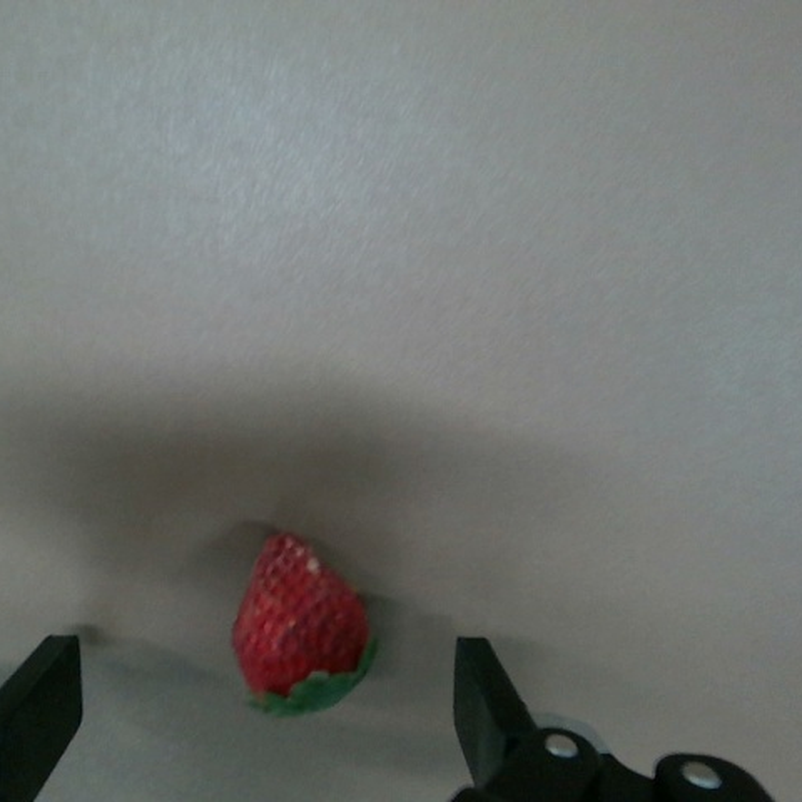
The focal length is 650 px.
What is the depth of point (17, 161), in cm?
13.2
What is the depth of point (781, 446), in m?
0.15
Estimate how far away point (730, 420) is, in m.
0.15
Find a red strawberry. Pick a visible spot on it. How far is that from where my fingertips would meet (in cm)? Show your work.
Where the fingertips would meet: at (268, 653), depth ≈ 16.4 cm
Red strawberry: at (301, 642), depth ≈ 12.9 cm
Ahead = object depth − fingertip depth = 12.9 − 16.4 = -3.5 cm
Right of the fingertips ≈ 0.9 cm
Down from the fingertips ≈ -1.5 cm
Straight-line distance = √(ahead² + right² + down²) = √((-3.5)² + 0.9² + (-1.5)²) = 3.9 cm
